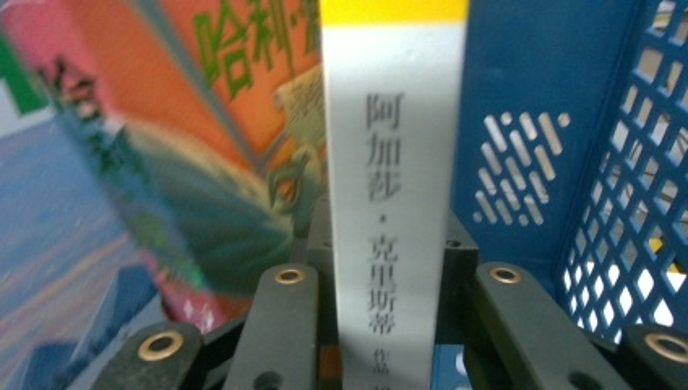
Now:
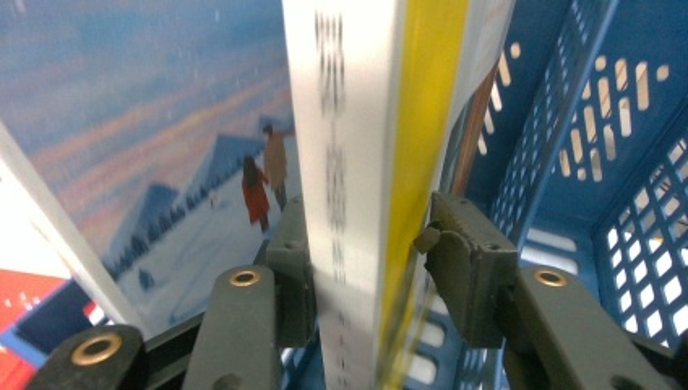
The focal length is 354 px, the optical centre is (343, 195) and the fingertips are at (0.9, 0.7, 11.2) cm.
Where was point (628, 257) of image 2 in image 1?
[581, 301]
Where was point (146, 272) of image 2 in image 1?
out of view
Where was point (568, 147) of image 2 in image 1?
[503, 196]
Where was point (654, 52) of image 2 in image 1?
[550, 103]
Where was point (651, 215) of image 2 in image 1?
[590, 258]
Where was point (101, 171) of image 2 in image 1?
out of view
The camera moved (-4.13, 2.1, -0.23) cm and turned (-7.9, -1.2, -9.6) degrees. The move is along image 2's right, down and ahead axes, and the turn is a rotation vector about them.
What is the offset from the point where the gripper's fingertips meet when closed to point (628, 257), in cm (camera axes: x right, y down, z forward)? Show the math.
Match in image 1: (581, 301)
Lens distortion: small
With the camera's turn undone = (581, 301) rotated by (7.9, 1.2, 9.6) degrees = (566, 288)
Parallax in x = 566 − 628 = -62 px
Pixels from centre = 566 − 343 = 223 px
Depth = (focal length × move right − pixels from centre × move ahead) / parallax = (354 × (-4.13) − 223 × (-0.23)) / (-62) = (-1462.02 − (-51.29)) / (-62) = -1410.73 / (-62) = 22.8 cm
Right of the camera ≈ 18.6 cm
Down from the camera ≈ 4.0 cm
Offset = (right, down, depth) − fingertips = (18.6, 4.0, 22.8) − (0.9, 0.7, 11.2) = (17.7, 3.3, 11.6) cm
If I closed now, would that point be between the fingertips? no
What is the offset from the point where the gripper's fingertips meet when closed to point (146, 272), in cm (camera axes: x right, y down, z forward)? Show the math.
Match in image 1: out of view, so can't triangulate
Depth ≈ 14.5 cm
Right of the camera = (x − centre x) × depth / focal length = (146 − 343) × 14.5 / 354 = -8.1 cm
Down from the camera = (y − centre y) × depth / focal length = (272 − 195) × 14.5 / 354 = 3.2 cm
Offset = (right, down, depth) − fingertips = (-8.1, 3.2, 14.5) − (0.9, 0.7, 11.2) = (-9.0, 2.5, 3.3) cm
If I closed now, would that point be between the fingertips? no
